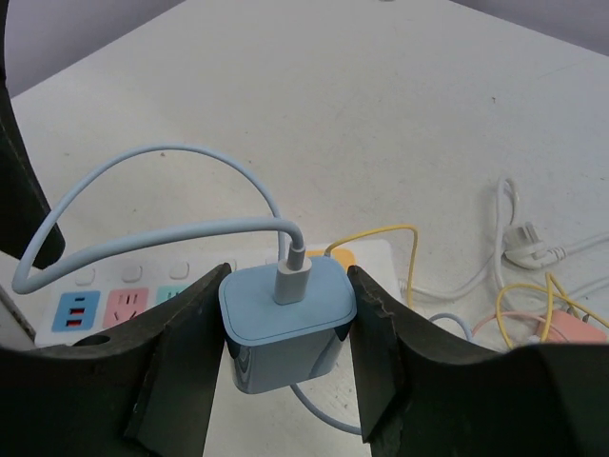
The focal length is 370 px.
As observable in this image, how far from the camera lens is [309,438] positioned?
27.9cm

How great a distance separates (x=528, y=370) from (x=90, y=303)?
34.5 cm

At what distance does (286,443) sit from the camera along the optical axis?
0.278m

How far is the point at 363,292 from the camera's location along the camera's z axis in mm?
118

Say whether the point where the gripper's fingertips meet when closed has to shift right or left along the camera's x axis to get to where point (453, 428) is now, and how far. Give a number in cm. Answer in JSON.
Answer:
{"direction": "right", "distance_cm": 2.9}

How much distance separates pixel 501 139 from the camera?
0.426 metres

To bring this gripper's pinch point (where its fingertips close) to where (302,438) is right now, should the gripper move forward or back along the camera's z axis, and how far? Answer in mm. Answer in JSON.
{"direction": "forward", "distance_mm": 130}

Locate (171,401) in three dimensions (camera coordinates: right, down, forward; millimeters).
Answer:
(-31, 39, 87)

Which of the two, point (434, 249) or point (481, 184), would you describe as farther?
point (481, 184)

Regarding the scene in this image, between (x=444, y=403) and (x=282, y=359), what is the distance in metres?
0.072

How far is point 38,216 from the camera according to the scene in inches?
5.91

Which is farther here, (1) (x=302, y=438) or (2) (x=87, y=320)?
(2) (x=87, y=320)

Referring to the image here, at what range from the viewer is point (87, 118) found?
479 millimetres

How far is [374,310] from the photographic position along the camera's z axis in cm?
10.1

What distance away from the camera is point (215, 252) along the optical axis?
0.332 metres

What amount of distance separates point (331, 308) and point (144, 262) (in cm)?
26.3

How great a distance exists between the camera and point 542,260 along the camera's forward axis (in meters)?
0.343

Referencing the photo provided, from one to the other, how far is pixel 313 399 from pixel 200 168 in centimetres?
27.4

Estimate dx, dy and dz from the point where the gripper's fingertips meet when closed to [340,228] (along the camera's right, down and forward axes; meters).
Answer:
(0.042, -0.023, 0.225)

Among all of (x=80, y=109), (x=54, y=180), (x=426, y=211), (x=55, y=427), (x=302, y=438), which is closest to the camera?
(x=55, y=427)

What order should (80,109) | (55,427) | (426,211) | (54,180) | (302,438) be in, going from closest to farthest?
(55,427)
(302,438)
(426,211)
(54,180)
(80,109)

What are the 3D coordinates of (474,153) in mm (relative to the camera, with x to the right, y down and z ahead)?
(191, -90, 417)

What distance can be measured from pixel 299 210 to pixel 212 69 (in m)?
0.275

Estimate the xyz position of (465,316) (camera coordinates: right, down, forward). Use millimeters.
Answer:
(140, 71, 322)

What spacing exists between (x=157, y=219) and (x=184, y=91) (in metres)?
0.206

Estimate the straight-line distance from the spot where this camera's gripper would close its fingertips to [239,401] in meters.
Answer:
0.191

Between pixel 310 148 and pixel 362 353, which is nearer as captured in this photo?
pixel 362 353
